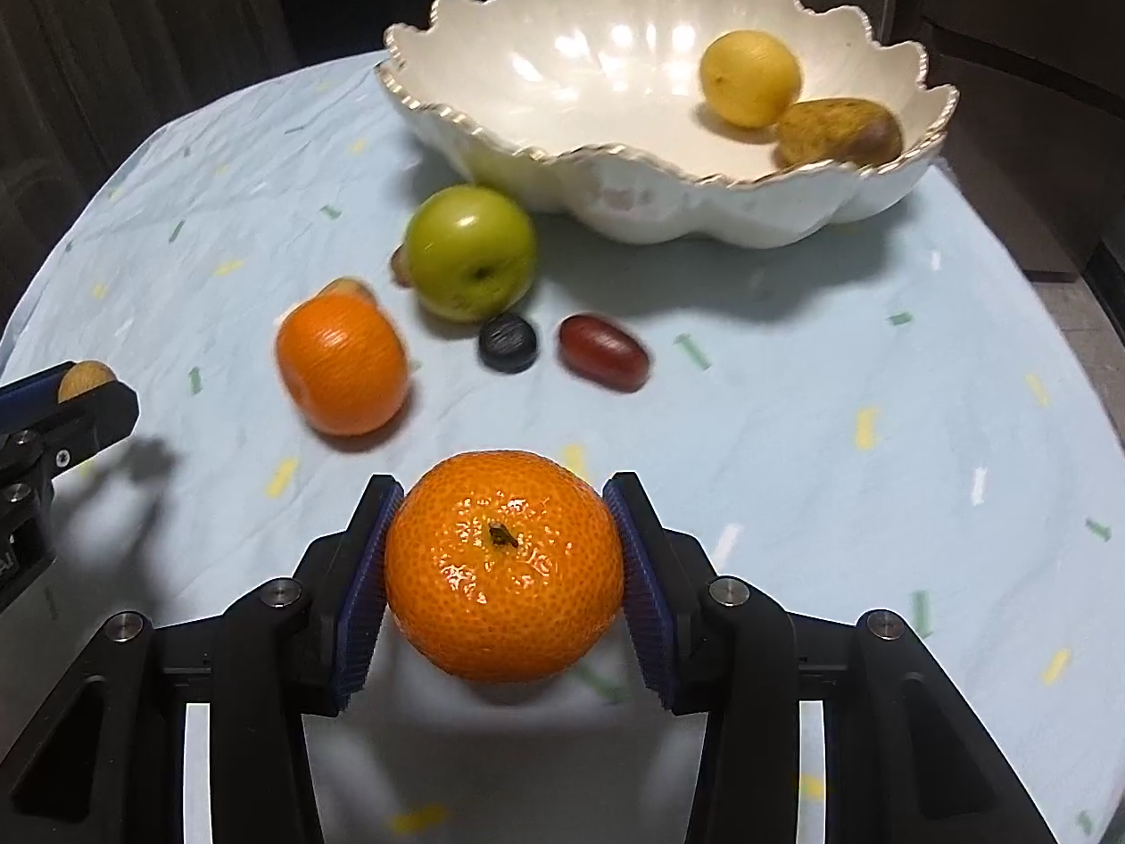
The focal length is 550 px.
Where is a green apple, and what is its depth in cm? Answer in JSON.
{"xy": [467, 243], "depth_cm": 17.8}
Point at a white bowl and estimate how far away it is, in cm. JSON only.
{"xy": [561, 98], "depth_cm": 30.6}
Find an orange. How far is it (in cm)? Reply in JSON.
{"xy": [501, 549], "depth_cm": 8.6}
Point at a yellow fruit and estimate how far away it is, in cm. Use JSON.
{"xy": [749, 73], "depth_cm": 22.7}
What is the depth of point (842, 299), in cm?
18.7
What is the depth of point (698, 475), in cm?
15.2
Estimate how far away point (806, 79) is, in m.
0.276
